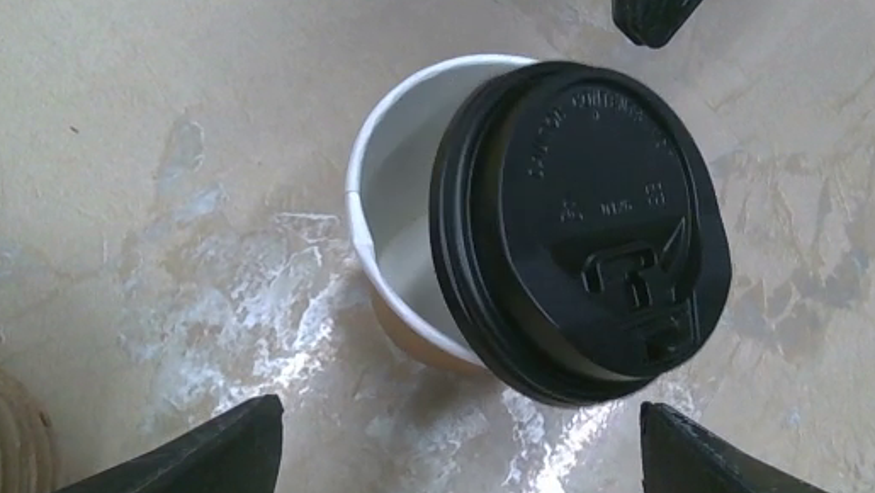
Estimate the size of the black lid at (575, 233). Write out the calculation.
True size: about 8.0 cm
Endpoints: (531, 67), (619, 397)
Size in the image = sqrt((619 - 531)^2 + (397 - 67)^2) = 342 px
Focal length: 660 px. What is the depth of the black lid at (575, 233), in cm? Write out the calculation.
Depth = focal length * true size / size in the image = 660 * 8.0 / 342 = 15.4 cm
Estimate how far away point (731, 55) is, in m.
0.32
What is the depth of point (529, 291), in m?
0.14
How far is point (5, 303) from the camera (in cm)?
21.8
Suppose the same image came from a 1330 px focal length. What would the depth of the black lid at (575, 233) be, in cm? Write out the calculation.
Depth = focal length * true size / size in the image = 1330 * 8.0 / 342 = 31.1 cm
